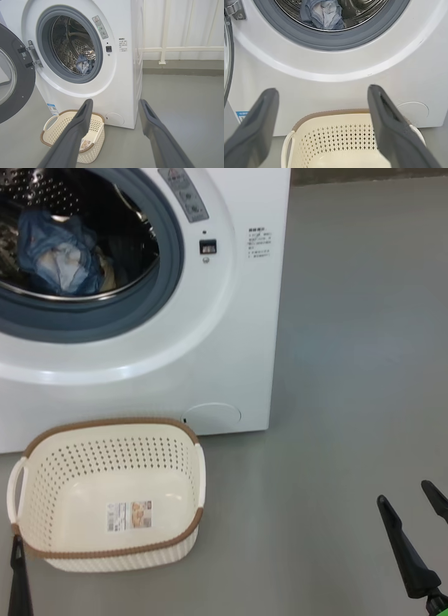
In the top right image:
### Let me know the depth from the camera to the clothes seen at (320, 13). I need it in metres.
about 0.539 m

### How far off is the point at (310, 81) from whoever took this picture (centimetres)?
about 52.1 cm

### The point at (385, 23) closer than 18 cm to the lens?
no

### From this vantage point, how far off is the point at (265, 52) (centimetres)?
about 47.9 cm

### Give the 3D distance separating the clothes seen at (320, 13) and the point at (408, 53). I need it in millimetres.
about 231 mm

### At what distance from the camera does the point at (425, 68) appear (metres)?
about 0.500 m

